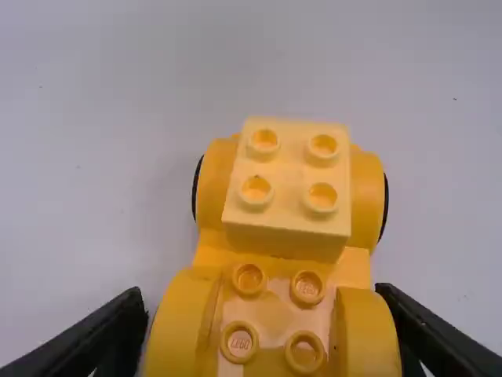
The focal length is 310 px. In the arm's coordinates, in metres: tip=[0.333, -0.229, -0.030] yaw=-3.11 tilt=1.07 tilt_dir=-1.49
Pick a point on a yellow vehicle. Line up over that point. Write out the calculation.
Yellow vehicle: pixel (285, 236)
Spot straight below the gripper: (259, 302)
Offset right in the picture ≈ 0.008 m
Offset up in the picture ≈ 0.009 m
Picture right, in the arm's axes = (cos(yaw), sin(yaw)) = (cos(-3.11), sin(-3.11)) = (-1.000, -0.032)
Picture up, in the arm's axes = (-sin(yaw), cos(yaw)) = (0.032, -1.000)
Move = offset right × picture right + offset up × picture up = 0.008 × (-1.000, -0.032) + 0.009 × (0.032, -1.000) = (-0.008, -0.009) m
New position = tip + move = (0.333, -0.229) + (-0.008, -0.009) = (0.325, -0.238) m
Distance to move = √((-0.008)² + (-0.009)²) = 0.012 m
Lined up already (within 0.02 m)? 0.012 < 0.02, so yes
